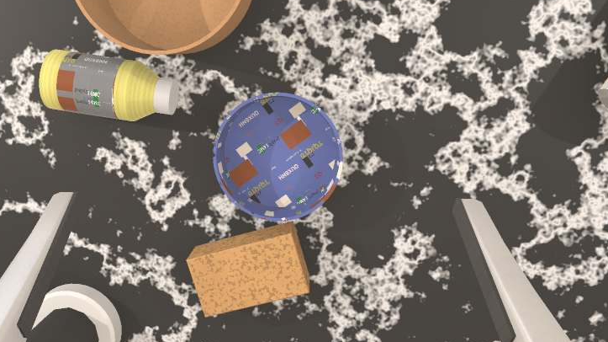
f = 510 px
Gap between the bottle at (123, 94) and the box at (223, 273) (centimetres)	12
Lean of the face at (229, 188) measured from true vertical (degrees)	6
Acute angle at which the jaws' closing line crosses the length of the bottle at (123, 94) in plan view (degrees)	7
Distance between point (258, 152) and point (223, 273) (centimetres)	11
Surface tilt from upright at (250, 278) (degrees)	90
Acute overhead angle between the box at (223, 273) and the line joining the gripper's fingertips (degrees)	18
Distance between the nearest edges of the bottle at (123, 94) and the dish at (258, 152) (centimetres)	4
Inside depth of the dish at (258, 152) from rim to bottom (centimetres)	3
